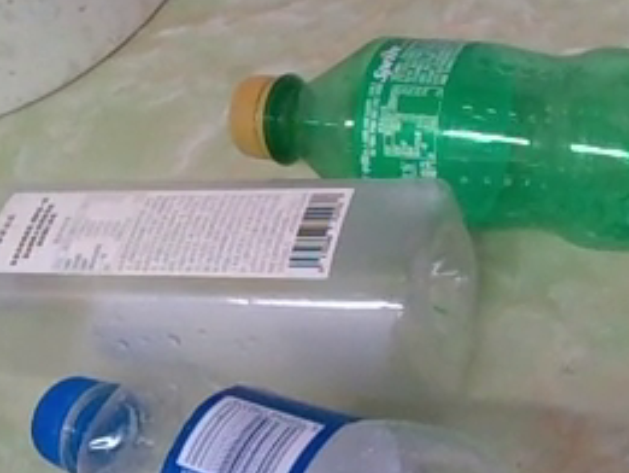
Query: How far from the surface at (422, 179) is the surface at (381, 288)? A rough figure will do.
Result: 4 cm
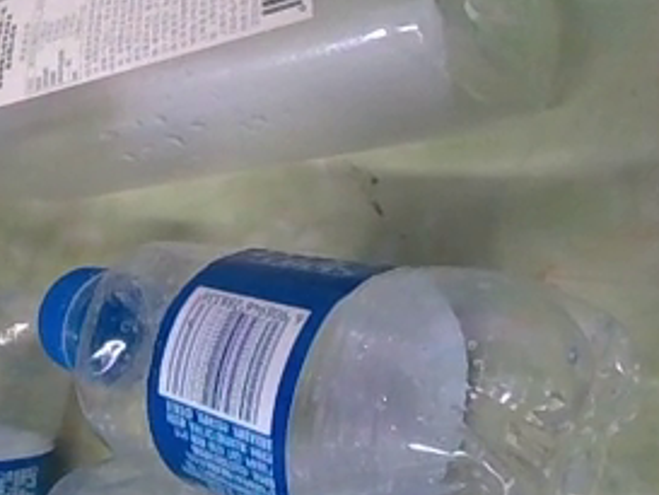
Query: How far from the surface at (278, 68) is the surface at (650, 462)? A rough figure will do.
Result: 11 cm
